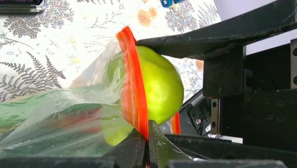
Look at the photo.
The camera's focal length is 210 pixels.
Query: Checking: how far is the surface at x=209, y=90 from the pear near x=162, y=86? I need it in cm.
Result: 6.9 centimetres
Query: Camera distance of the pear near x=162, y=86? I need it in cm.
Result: 15.6 centimetres
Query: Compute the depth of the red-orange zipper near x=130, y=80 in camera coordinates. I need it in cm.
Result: 14.4 centimetres
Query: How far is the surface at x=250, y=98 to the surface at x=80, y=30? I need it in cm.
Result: 33.7 centimetres
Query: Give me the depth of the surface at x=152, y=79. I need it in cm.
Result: 15.5 centimetres
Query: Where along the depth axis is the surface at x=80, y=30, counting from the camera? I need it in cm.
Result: 40.1 centimetres
